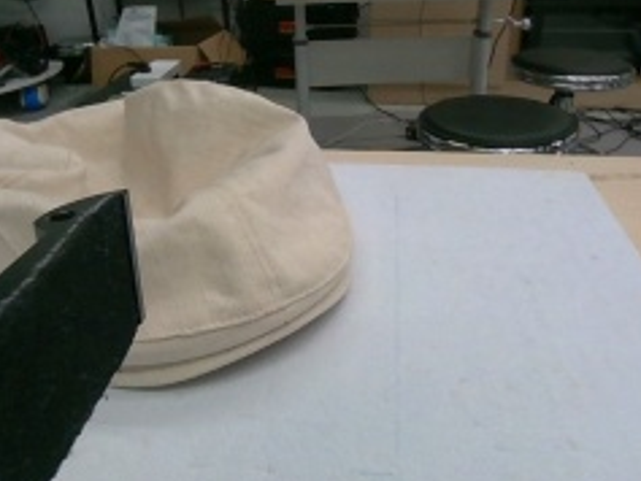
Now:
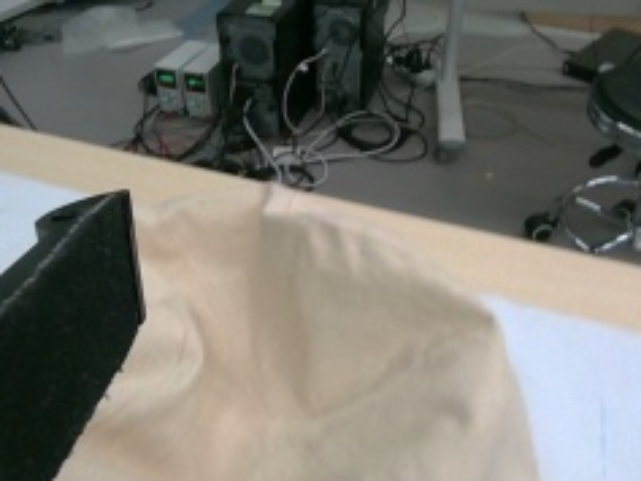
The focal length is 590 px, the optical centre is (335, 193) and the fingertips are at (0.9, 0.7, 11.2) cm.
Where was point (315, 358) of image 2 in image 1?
[175, 173]
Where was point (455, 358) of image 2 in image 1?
[279, 146]
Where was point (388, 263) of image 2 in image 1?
[221, 94]
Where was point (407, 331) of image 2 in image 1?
[240, 139]
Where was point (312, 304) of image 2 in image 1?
[169, 137]
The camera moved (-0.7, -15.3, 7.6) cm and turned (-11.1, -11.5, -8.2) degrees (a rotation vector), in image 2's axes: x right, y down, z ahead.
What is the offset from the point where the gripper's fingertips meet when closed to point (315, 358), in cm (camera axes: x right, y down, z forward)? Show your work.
In image 1: (175, 173)
Lens distortion: small
Without the rotation = (175, 173) rotated by (11.1, 11.5, 8.2) degrees = (307, 45)
Disparity in y = 45 - 358 = -313 px
Pixels from centre = 45 - 193 = -148 px
Depth = (focal length · move down - pixels from centre · move ahead) / disparity = (590 · (-15.3) - (-148) · 7.6) / (-313) = (-9027 - (-1124.8)) / (-313) = -7902.2 / (-313) = 25.2 cm
Right of the camera = (x - centre x) · depth / focal length = (315 - 335) · 25.2 / 590 = -0.9 cm
Down from the camera = (y - centre y) · depth / focal length = (358 - 193) · 25.2 / 590 = 7.0 cm
Offset = (right, down, depth) - fingertips = (-0.9, 7.0, 25.2) - (0.9, 0.7, 11.2) = (-1.8, 6.3, 14.0) cm
If I closed now, would that point be between the fingertips? no
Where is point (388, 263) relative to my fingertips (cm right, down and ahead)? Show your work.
In image 1: (221, 94)
Lens distortion: small
Without the rotation = (221, 94) rotated by (11.1, 11.5, 8.2) degrees = (362, -34)
Disparity in y = -34 - 263 = -297 px
Pixels from centre = -34 - 193 = -227 px
Depth = (focal length · move down - pixels from centre · move ahead) / disparity = (590 · (-15.3) - (-227) · 7.6) / (-297) = (-9027 - (-1725.2)) / (-297) = -7301.8 / (-297) = 24.6 cm
Right of the camera = (x - centre x) · depth / focal length = (388 - 335) · 24.6 / 590 = 2.2 cm
Down from the camera = (y - centre y) · depth / focal length = (263 - 193) · 24.6 / 590 = 2.9 cm
Offset = (right, down, depth) - fingertips = (2.2, 2.9, 24.6) - (0.9, 0.7, 11.2) = (1.3, 2.2, 13.4) cm
If I closed now, would that point be between the fingertips? no
